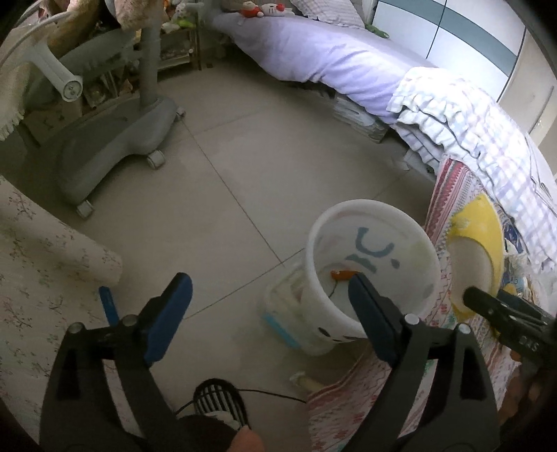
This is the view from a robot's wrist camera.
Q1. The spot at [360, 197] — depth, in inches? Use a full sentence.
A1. From the lens, the spot at [360, 197] is about 26.0in away.

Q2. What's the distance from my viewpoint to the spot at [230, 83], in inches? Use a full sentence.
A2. From the viewpoint of this photo, the spot at [230, 83] is 39.2in away.

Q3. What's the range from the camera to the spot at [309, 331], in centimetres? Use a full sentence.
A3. The spot at [309, 331] has a depth from the camera of 33.2cm.

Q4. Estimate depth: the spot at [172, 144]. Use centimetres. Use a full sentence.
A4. The distance from the camera to the spot at [172, 144] is 70.9cm.

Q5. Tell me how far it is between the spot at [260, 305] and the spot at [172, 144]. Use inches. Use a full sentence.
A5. In the real scene, the spot at [260, 305] and the spot at [172, 144] are separated by 25.1in, point to point.

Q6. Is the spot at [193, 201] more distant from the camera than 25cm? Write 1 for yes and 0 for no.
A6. 1

